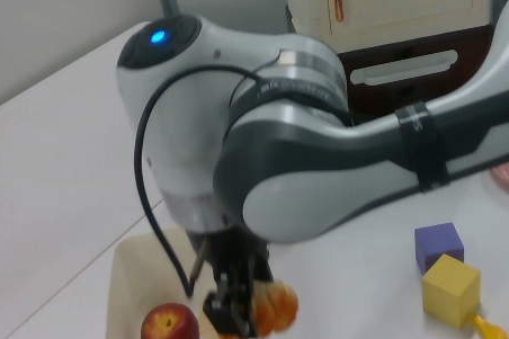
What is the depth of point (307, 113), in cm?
48.3
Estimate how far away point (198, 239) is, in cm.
62.3
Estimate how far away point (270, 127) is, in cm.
46.8
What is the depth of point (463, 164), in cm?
47.6
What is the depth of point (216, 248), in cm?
62.6
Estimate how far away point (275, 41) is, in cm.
54.4
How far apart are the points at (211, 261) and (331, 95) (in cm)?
22.8
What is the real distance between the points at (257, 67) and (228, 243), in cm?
18.6
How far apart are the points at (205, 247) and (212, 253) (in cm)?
0.9
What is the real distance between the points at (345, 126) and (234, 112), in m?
0.083
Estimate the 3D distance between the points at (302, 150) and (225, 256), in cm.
22.4
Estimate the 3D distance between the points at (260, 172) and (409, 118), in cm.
10.6
